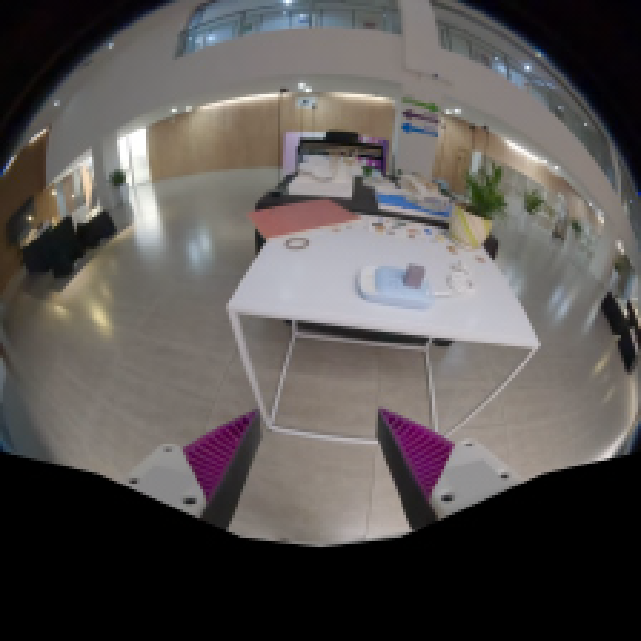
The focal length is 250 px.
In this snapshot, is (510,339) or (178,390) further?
(178,390)

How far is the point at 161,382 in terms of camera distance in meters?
1.214

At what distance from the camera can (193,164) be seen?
508.3cm

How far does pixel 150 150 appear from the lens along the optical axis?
15.073ft

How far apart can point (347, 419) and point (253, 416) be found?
3.734ft

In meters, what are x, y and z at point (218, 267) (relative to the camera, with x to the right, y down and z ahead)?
(-0.907, -0.462, 2.075)

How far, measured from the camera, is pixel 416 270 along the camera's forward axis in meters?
0.515

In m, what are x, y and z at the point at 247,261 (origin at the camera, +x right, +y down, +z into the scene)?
(-0.657, -0.518, 2.150)

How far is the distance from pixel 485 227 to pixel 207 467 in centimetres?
97.4

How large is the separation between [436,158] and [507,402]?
18.039 ft

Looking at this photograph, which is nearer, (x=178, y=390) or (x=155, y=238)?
(x=178, y=390)

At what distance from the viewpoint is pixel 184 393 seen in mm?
1189

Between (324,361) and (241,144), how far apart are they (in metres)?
5.926

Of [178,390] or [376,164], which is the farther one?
[376,164]

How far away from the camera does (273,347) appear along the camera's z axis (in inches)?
58.48

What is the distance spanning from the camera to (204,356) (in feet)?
4.560

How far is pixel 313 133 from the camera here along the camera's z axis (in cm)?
449.5

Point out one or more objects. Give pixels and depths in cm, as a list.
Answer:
- white rectangular metal-legged table (344, 310): 53.3 cm
